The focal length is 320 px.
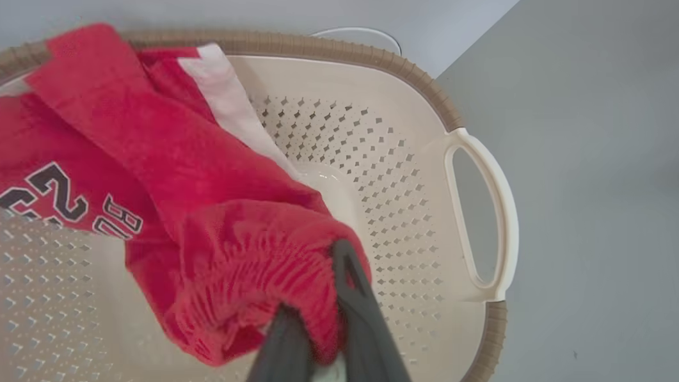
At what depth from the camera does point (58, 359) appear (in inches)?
7.70

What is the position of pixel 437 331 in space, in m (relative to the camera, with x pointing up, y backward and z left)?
(-0.092, -0.205, -0.065)

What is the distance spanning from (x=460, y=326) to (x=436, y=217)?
0.069 metres

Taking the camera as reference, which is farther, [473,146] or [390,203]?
[390,203]

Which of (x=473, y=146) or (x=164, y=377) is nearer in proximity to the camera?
(x=473, y=146)

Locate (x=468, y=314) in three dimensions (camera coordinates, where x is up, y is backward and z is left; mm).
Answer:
(-76, -191, -79)

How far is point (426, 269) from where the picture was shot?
0.728 ft

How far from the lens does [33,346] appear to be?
179 mm

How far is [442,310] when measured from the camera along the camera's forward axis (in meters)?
0.206

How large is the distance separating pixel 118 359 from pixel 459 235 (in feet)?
0.912

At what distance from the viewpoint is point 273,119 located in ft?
0.756

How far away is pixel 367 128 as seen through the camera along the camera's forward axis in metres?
0.232

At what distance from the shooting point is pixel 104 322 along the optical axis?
23.8 cm

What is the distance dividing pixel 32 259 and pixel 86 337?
74 mm

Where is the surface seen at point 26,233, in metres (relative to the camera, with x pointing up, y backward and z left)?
(-0.028, -0.190, 0.206)

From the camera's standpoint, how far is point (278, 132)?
0.244m

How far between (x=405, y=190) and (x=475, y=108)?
25.9 cm

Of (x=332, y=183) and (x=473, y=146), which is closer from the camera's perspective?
(x=473, y=146)

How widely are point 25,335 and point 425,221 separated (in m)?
0.269

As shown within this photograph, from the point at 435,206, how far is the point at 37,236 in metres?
0.273

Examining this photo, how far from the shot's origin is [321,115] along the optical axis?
23.0 centimetres
